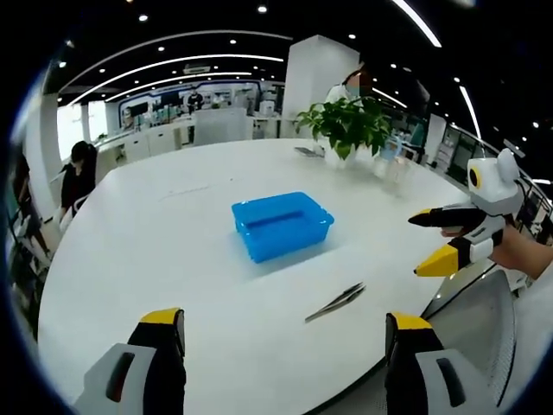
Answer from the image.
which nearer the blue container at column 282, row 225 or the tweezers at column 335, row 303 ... tweezers
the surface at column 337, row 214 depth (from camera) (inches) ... 17.9
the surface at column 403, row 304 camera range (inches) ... 9.9
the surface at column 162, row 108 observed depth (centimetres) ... 347.5
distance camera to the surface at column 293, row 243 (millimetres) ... 324
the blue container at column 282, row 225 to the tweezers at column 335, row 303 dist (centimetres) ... 20.1
